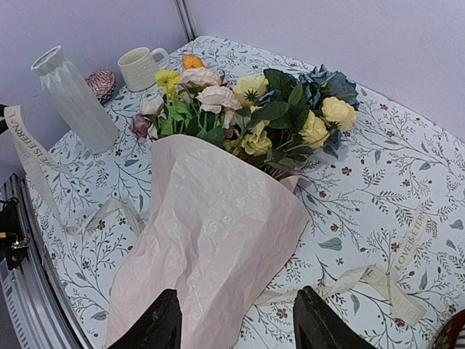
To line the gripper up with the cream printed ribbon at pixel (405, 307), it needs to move 21.9 centimeters right.
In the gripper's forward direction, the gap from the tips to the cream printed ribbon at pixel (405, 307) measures 7.2 centimeters.
